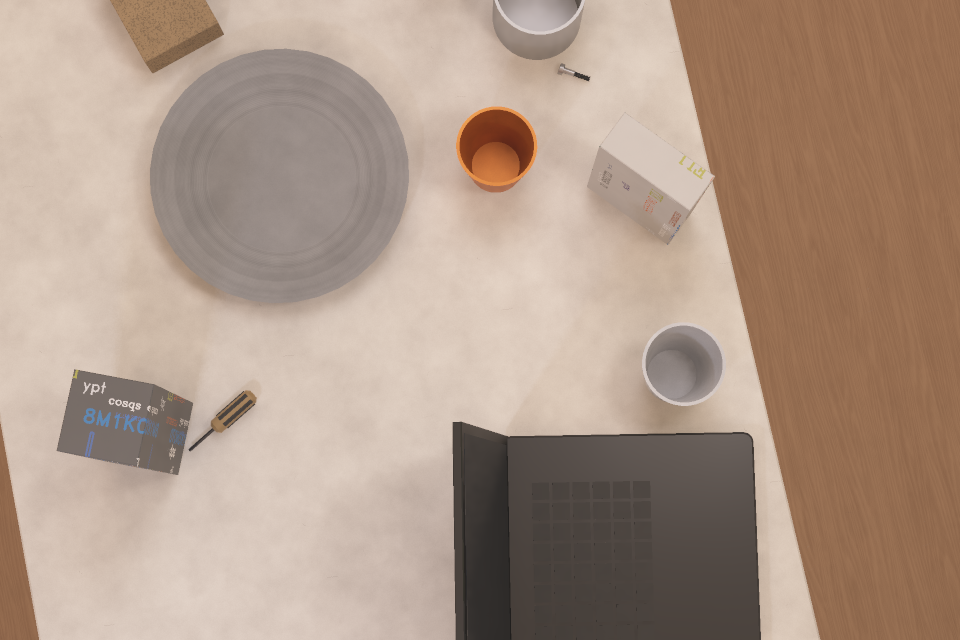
**Question:** How far from the cup near <683, 364> is the point at <785, 453>? I need it in feet. A rough figure will do. Just the number.
**Answer:** 3

**Question:** From where this photo was taken, how far away is the point at <618, 507>? I need it in feet. A rough figure will do. Just the number.
**Answer:** 5

**Question:** What's the camera's distance to the cup near <683, 364>? I need it in feet. A rough figure will do. Just the number.
**Answer:** 5

**Question:** How far is the point at <792, 468> from the point at <136, 455>? I need it in feet. A rough figure will do. Just the number.
**Answer:** 4

**Question:** Distance of the box near <647, 178> from the lens? I need it in feet. A rough figure will do. Just the number.
**Answer:** 5

**Question:** Is the point at <267, 397> in front of the point at <792, 468>, as seen from the camera? Write 1 for yes and 0 for no.
**Answer:** 1

**Question:** i need the depth for the point at <136, 455>
I need it in feet. A rough figure will do. Just the number.
**Answer:** 5

